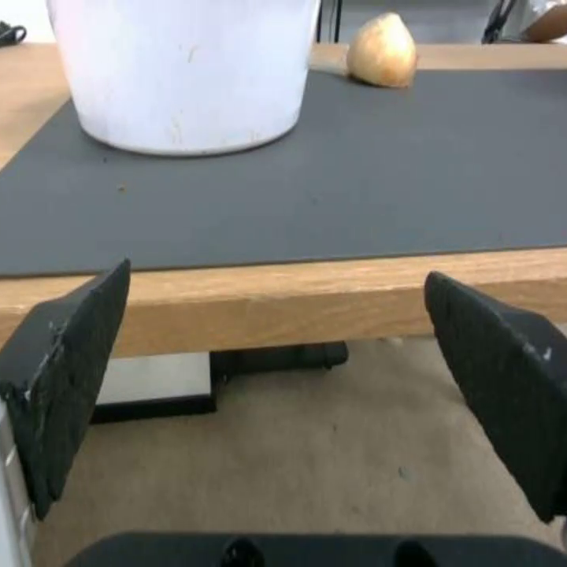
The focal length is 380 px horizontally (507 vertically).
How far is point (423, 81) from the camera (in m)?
0.501
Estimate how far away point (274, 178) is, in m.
0.265
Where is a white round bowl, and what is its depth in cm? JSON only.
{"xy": [184, 71], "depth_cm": 25.8}
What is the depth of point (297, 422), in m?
1.123
